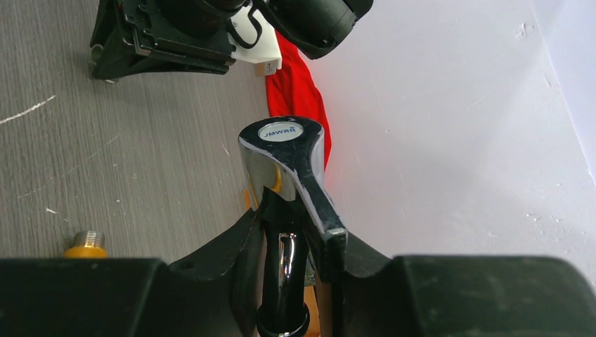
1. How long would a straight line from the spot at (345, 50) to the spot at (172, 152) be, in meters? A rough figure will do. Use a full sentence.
The direct distance between the spot at (345, 50) and the spot at (172, 152) works out to 0.57 m.
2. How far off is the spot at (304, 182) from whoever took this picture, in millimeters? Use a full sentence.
The distance between the lens and the spot at (304, 182) is 83 mm.
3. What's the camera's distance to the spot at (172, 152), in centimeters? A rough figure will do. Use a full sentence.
The spot at (172, 152) sits 37 cm from the camera.
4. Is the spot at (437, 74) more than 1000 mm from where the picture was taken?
No.
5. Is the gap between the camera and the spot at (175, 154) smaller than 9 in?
No.
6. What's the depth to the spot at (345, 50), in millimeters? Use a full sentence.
The range from the camera to the spot at (345, 50) is 771 mm.
